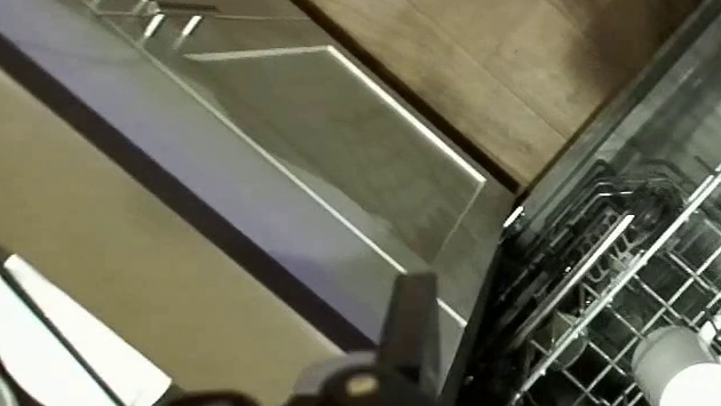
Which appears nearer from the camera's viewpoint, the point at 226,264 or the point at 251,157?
the point at 226,264

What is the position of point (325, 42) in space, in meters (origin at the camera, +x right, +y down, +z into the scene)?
(-0.051, -0.257, 1.387)

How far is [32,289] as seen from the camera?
74.2 centimetres

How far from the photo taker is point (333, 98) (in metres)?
1.130

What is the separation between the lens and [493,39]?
4.746ft

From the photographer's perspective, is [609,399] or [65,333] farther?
[609,399]

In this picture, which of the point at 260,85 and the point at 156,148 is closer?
the point at 156,148

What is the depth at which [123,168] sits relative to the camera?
565 mm

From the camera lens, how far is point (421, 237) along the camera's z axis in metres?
0.880

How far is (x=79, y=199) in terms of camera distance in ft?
1.881

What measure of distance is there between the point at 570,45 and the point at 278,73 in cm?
60.9

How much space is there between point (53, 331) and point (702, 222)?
64.9cm

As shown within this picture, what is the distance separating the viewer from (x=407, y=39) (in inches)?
58.30

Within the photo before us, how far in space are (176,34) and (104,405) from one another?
0.358 meters

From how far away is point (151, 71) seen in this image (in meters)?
0.742

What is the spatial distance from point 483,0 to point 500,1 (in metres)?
0.030

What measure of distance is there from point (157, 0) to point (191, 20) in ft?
0.135

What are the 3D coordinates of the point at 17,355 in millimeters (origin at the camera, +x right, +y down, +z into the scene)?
(-284, 130, 774)

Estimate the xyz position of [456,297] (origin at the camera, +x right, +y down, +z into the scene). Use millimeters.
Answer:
(91, 91, 794)

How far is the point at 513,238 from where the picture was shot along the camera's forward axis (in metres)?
1.182

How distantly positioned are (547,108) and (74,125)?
3.340 feet

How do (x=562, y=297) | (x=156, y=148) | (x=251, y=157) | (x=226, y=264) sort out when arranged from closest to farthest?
(x=226, y=264) → (x=156, y=148) → (x=251, y=157) → (x=562, y=297)

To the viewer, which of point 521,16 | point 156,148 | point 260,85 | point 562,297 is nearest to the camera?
point 156,148
